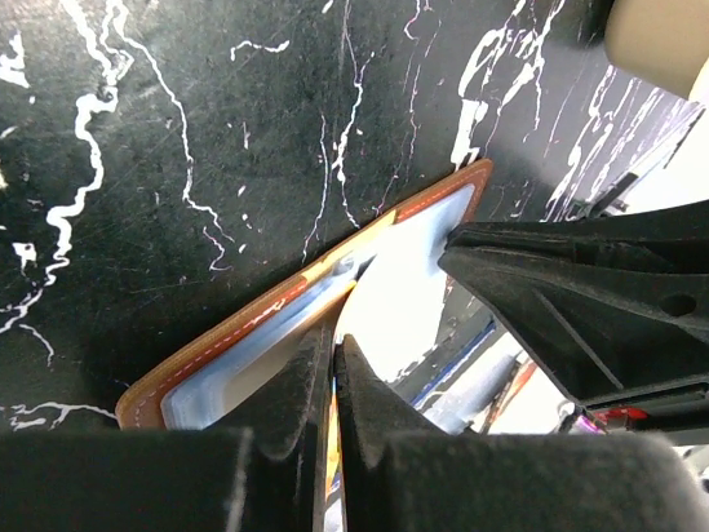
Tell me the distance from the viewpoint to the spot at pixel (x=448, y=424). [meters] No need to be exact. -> ~0.64 meters
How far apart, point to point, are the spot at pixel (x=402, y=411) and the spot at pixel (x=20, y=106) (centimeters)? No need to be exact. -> ~7 centimeters
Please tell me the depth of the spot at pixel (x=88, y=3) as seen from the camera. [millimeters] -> ~65 millimeters
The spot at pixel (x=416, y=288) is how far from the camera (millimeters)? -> ~216 millimeters
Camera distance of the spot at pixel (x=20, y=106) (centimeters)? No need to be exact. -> ~7 centimeters
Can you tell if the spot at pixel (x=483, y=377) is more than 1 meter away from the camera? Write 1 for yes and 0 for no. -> 0
